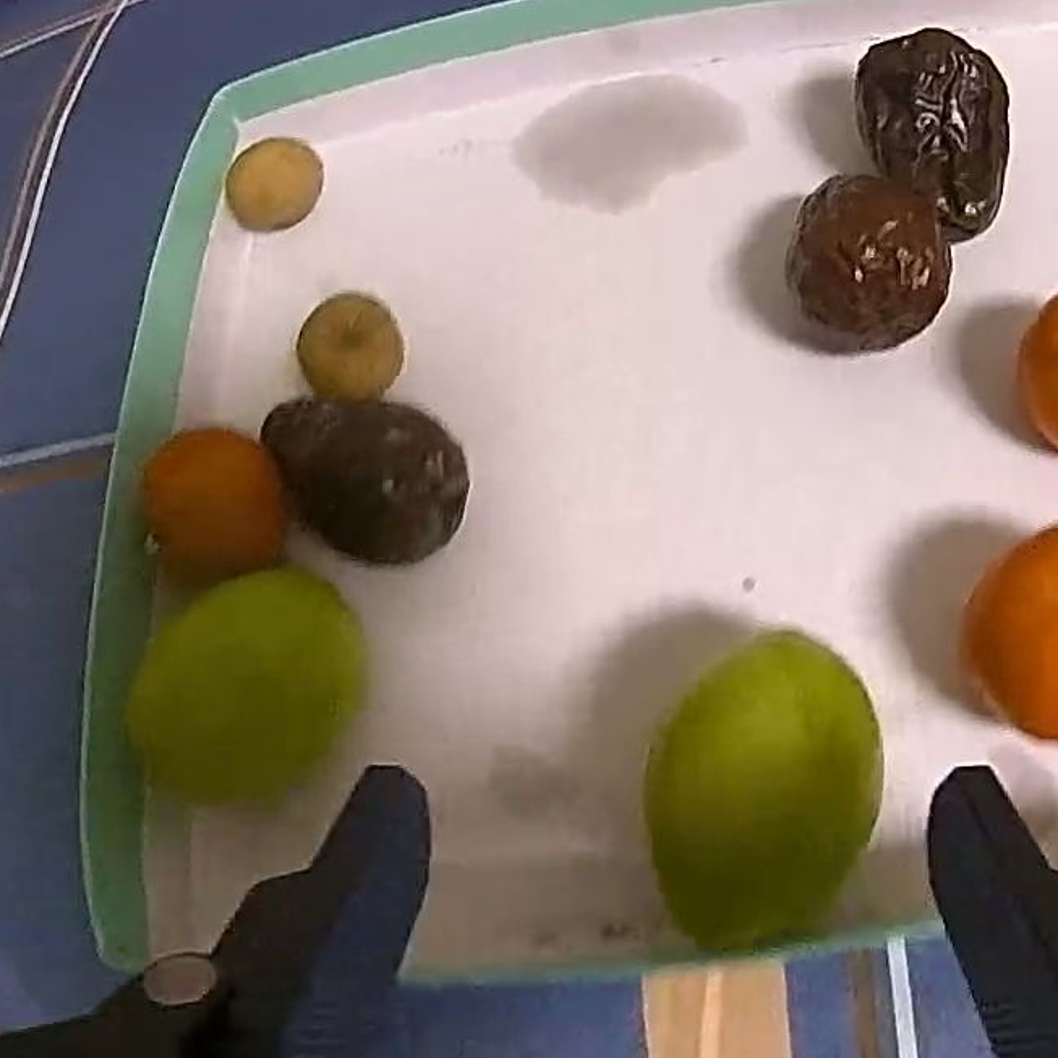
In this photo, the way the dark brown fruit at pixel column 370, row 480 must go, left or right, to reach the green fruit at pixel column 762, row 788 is right.
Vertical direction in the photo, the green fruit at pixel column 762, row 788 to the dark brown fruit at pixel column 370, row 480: up.
